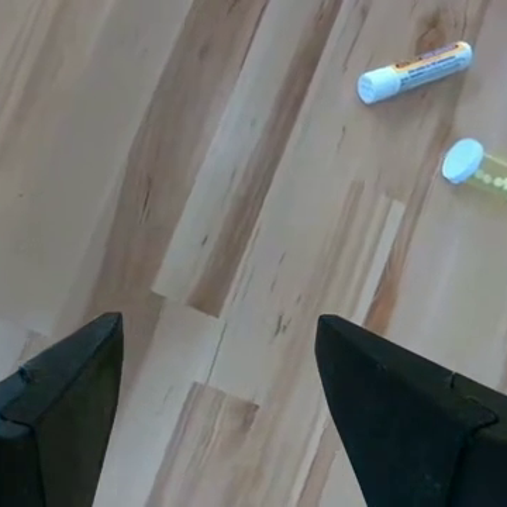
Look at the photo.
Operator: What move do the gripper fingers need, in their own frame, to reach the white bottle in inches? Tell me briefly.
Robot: 5.5 in right, 2.8 in up and 8.1 in forward from the fingertips.
